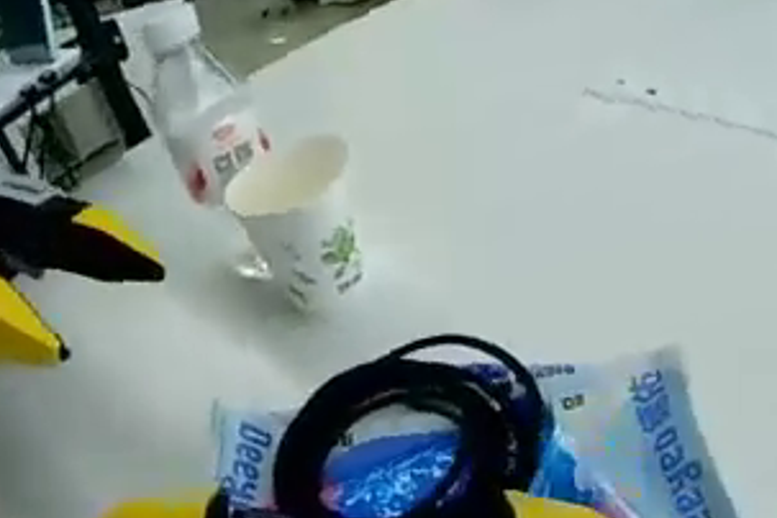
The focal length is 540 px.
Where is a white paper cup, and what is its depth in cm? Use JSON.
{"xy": [285, 214], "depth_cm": 25.6}
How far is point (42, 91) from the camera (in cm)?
45.4
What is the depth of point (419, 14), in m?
0.744
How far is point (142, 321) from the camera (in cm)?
35.3
